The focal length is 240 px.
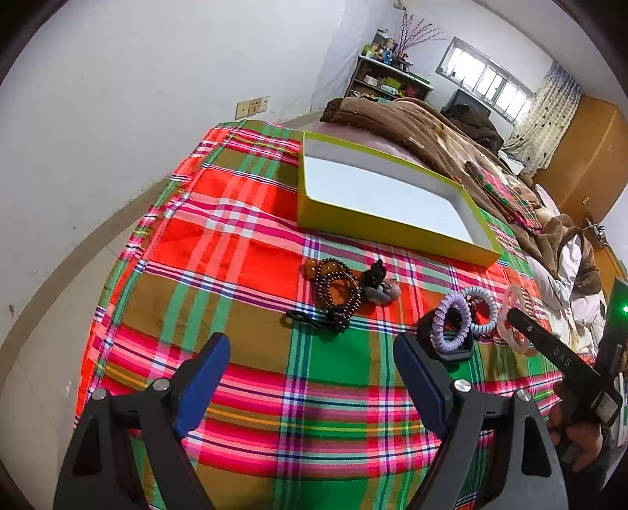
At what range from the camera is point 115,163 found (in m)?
0.528

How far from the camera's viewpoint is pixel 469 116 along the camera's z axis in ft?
4.956

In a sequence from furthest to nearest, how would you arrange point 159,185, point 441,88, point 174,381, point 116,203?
point 441,88, point 159,185, point 116,203, point 174,381

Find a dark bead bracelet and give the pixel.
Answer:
[338,290]

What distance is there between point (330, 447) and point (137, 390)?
11.8 cm

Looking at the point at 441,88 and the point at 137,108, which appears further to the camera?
the point at 441,88

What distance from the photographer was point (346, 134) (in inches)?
18.15

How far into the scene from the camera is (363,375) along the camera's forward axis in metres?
0.151

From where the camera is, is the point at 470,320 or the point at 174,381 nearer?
the point at 174,381

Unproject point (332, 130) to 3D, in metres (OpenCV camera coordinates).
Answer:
(0.049, -0.309, 0.470)

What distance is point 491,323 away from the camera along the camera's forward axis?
7.28 inches

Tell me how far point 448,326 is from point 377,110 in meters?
0.514

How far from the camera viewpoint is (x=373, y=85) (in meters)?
1.702

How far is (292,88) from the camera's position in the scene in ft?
3.770

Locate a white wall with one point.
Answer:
[118, 118]

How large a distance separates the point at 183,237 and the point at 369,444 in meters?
0.197

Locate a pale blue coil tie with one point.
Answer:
(483, 310)

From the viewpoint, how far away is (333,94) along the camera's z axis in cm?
165.4

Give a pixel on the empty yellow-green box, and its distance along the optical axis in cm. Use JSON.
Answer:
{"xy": [353, 220], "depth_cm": 20.2}

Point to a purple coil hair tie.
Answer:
(451, 322)

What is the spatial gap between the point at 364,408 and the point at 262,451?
71 millimetres

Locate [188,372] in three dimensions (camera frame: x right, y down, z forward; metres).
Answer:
(-0.045, 0.038, 0.075)
